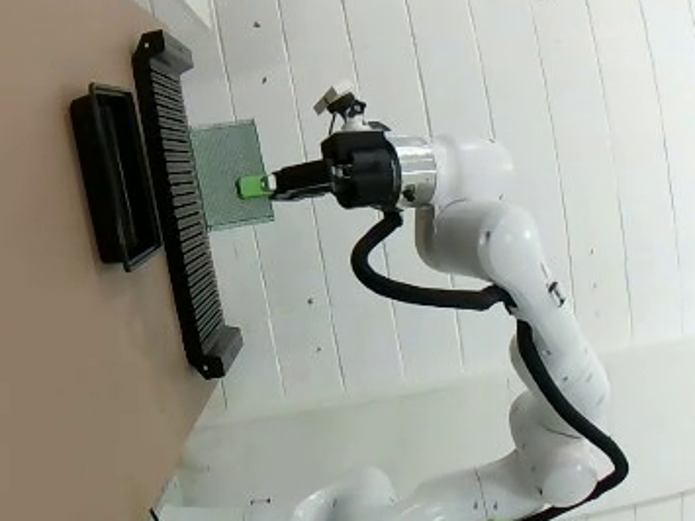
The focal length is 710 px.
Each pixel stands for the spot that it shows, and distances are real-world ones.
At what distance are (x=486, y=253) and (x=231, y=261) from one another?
4.683ft

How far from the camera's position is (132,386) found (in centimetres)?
70.4

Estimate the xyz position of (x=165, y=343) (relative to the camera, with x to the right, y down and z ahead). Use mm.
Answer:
(-225, 101, 852)

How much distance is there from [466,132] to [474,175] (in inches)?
51.39

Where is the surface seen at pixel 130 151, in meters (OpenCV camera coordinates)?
(-0.242, -0.125, 0.764)

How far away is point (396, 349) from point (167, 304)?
1356 mm

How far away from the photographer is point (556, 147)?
211.6 cm

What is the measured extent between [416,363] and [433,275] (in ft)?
0.913

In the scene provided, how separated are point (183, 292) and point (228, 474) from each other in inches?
56.04

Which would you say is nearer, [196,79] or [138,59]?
[138,59]

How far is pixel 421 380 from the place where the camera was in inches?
85.46

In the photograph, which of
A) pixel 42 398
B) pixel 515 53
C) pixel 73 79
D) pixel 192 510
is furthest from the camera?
pixel 515 53

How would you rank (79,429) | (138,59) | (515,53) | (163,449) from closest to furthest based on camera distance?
(79,429) < (163,449) < (138,59) < (515,53)

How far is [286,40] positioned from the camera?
82.67 inches

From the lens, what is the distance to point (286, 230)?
213.9 centimetres

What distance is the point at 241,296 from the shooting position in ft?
7.113

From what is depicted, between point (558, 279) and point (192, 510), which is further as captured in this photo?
point (558, 279)

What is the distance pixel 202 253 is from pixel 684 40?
1799 millimetres

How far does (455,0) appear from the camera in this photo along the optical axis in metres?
2.070

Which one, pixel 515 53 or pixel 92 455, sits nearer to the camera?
pixel 92 455

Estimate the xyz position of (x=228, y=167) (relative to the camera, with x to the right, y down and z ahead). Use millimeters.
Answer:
(-130, -103, 766)

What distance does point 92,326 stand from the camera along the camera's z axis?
24.59 inches

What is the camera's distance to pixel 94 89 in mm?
650
